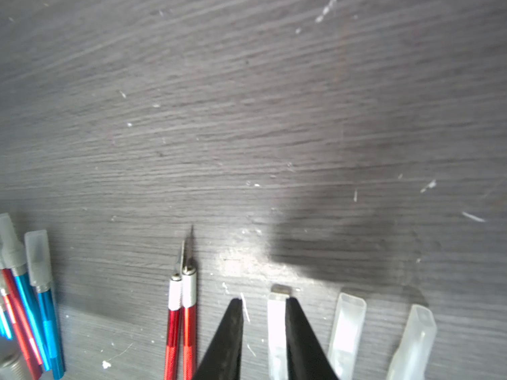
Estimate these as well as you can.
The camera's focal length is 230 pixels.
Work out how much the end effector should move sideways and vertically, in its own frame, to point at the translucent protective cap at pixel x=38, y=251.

Left: 17.6 centimeters / down: 3.4 centimeters

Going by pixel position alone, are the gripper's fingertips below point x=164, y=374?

No

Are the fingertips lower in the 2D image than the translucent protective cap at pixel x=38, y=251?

Yes

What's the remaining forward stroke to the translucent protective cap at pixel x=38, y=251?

6.6 centimeters

